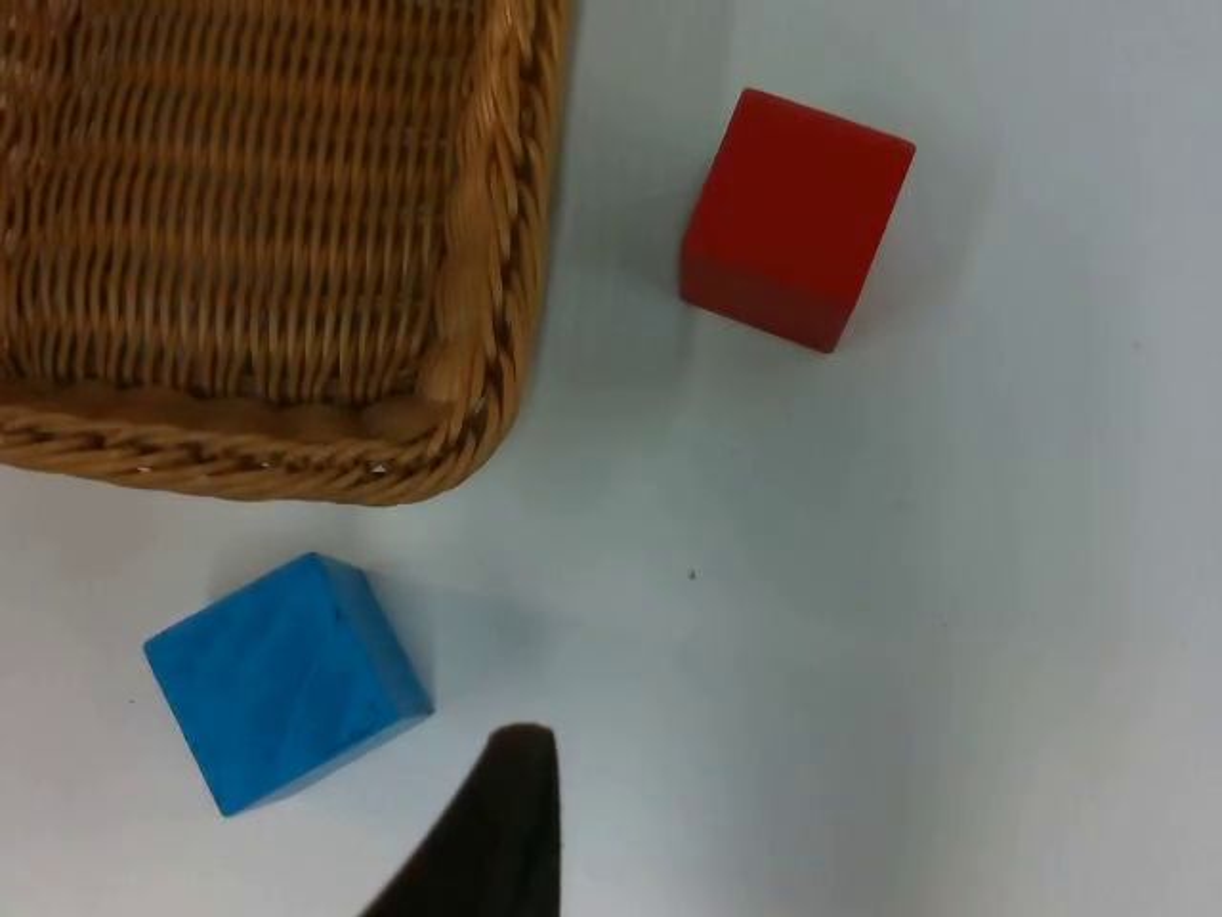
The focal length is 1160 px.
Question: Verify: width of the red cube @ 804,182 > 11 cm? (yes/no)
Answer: No

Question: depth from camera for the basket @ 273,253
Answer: About 34.6 cm

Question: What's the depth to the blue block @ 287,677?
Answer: About 29.3 cm

